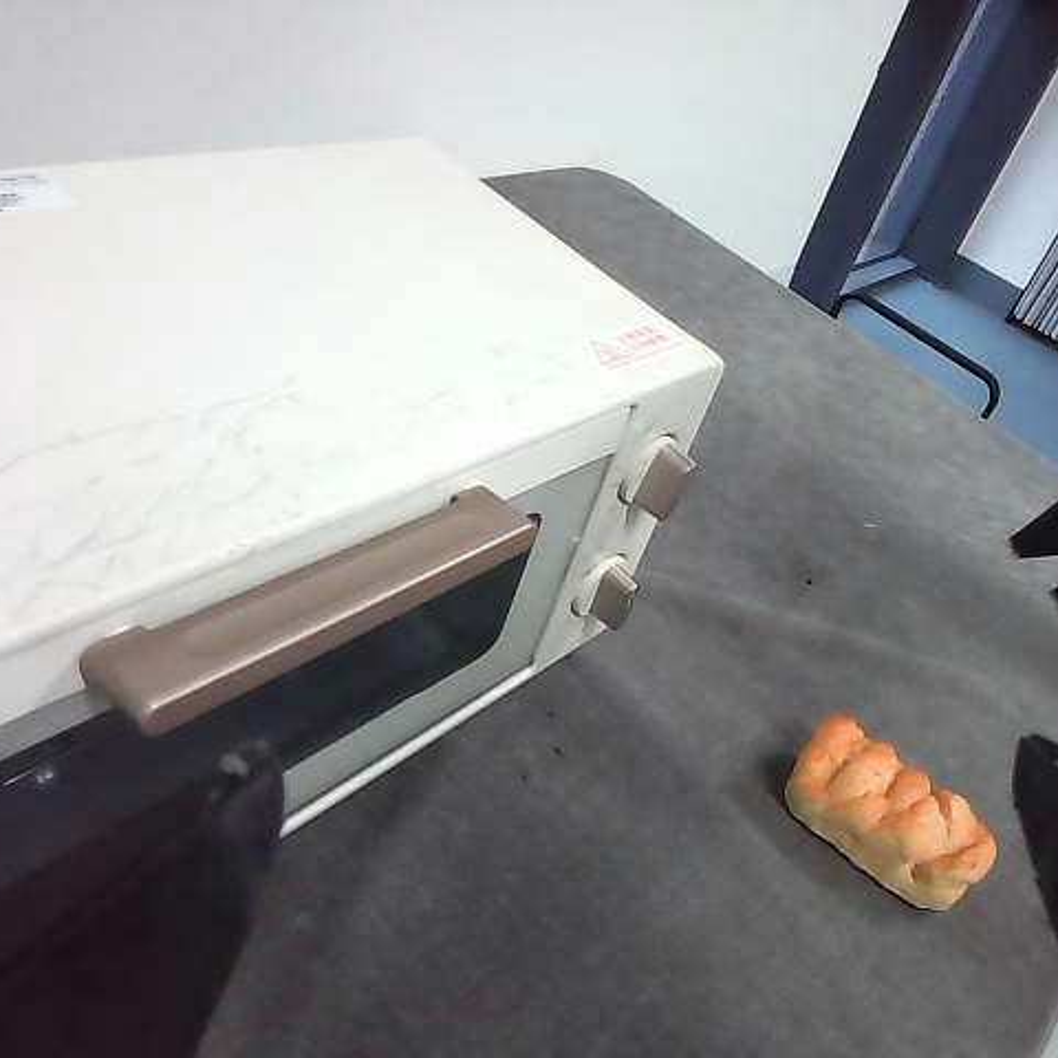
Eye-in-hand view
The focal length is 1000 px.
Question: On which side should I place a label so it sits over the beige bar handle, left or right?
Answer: left

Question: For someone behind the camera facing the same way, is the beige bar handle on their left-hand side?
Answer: yes

